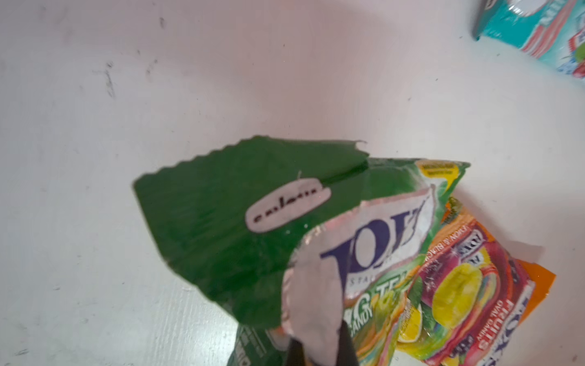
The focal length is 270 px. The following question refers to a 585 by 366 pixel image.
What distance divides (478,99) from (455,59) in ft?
0.134

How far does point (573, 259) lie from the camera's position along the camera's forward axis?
27.0cm

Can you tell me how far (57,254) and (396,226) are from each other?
0.226 m

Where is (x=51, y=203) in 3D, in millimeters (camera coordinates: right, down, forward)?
(-161, 13, 195)

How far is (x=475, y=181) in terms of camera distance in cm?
24.4

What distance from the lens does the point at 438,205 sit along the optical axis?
10.3 centimetres

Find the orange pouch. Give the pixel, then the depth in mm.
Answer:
(479, 309), 213 mm

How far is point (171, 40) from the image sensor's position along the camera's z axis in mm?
194

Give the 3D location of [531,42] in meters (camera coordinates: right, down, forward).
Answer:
(0.204, -0.112, 0.220)

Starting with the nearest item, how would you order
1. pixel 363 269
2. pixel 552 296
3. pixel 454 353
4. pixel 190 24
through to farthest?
pixel 363 269 < pixel 190 24 < pixel 454 353 < pixel 552 296

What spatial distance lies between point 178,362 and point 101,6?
241mm

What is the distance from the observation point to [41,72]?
0.187 metres

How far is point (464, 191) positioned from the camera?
0.243m

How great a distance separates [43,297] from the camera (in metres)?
0.200

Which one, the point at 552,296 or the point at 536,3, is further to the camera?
the point at 552,296

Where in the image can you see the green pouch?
(238, 221)

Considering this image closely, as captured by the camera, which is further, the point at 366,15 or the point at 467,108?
the point at 467,108

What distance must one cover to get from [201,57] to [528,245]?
1.107ft

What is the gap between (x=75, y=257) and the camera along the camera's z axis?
0.656 feet
